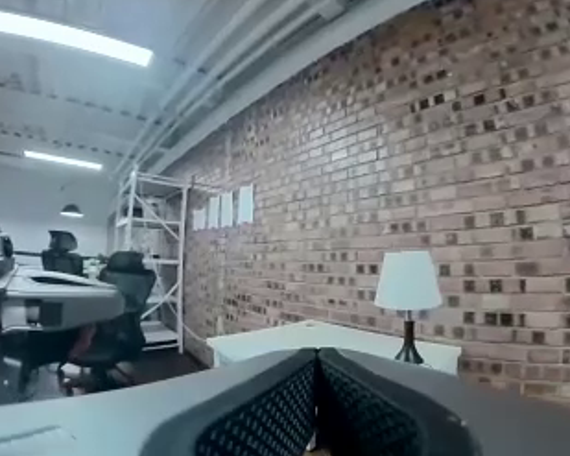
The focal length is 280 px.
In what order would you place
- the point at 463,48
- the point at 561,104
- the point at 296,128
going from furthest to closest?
the point at 296,128 → the point at 463,48 → the point at 561,104

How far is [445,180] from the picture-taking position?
0.98 metres

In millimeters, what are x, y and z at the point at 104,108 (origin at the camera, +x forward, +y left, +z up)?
(3215, 2441, 1547)

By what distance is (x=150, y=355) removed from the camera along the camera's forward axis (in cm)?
265.4

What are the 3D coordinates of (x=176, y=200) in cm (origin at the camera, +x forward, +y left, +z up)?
(328.7, 132.6, 32.6)

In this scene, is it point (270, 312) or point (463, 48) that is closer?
point (463, 48)

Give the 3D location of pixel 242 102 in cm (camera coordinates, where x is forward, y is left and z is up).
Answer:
(231.2, 39.1, 110.3)

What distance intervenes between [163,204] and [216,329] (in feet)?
6.35

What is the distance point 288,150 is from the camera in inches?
69.07

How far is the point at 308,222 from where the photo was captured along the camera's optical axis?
156.2 cm

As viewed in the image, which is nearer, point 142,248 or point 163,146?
point 142,248

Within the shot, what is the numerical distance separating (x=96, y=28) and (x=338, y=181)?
8.196 feet

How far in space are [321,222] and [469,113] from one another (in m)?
0.89

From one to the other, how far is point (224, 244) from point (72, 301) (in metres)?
2.13

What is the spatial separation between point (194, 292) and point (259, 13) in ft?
8.31

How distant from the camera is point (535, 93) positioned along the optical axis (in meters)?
0.70

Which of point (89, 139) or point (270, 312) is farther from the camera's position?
point (89, 139)

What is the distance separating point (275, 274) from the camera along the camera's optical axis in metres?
1.75

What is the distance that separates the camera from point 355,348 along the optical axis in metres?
1.00

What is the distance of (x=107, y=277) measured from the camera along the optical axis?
2036 mm

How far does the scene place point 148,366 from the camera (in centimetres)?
240.2

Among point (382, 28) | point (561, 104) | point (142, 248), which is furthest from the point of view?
point (142, 248)

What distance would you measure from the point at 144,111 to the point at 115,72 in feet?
3.03
